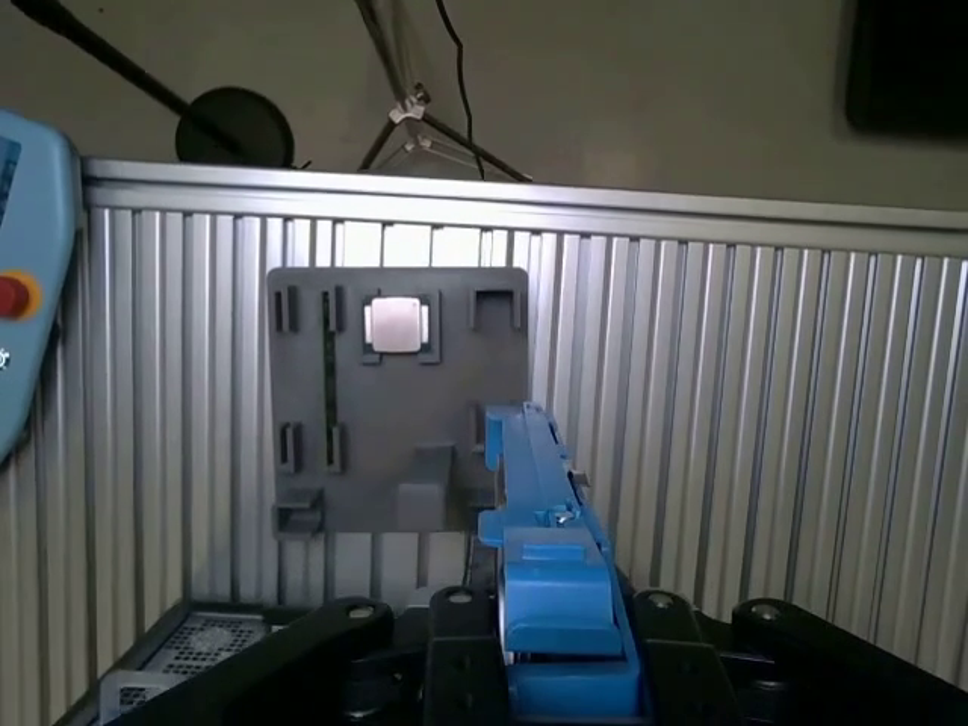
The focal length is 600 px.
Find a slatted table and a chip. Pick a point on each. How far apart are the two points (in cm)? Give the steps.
Slatted table: at (726, 394), depth ≈ 49.9 cm
Chip: at (397, 324), depth ≈ 46.1 cm
Difference across the image ≈ 27.5 cm
Depth difference = 49.9 − 46.1 = 3.8 cm
Total distance = √(difference across the image² + depth difference²) = √(27.5² + 3.8²) = 27.8 cm
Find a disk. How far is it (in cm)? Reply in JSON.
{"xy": [533, 471], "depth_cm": 18.0}
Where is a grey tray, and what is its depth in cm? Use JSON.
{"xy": [397, 456], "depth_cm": 48.1}
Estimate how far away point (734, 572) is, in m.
0.51
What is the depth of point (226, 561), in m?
0.49
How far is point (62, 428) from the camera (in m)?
0.47
